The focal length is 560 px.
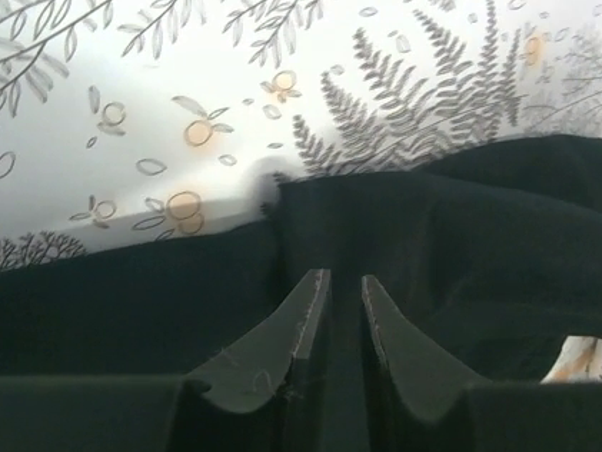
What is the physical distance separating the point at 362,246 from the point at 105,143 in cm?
9.3

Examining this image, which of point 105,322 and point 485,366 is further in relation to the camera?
point 485,366

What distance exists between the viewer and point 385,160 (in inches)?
9.05

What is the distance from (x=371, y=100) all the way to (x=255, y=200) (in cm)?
5.9

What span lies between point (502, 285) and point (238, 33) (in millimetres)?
145

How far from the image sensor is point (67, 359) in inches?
6.11

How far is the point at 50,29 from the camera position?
14.1 cm

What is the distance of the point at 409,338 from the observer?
0.096 meters

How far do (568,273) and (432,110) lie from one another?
0.288 ft

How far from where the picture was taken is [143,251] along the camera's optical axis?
0.172 meters

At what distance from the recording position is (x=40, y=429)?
0.033m

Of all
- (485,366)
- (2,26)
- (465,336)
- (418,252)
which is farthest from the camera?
(485,366)

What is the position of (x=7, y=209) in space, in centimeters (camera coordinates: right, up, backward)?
(-7.7, 0.4, -15.3)

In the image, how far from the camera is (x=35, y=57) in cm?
14.2

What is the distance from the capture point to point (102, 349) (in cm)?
16.1

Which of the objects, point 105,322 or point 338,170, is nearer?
point 105,322

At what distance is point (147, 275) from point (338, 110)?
0.088 metres

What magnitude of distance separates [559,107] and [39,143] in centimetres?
25.5

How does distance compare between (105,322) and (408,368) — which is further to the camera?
(105,322)

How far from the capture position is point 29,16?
0.137 meters

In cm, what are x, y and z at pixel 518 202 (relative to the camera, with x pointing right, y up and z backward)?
(9.1, 1.0, -22.7)

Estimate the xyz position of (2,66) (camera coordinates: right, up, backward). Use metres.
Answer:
(-0.071, 0.038, -0.138)

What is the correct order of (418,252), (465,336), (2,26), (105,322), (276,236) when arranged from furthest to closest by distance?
(465,336) → (418,252) → (276,236) → (105,322) → (2,26)
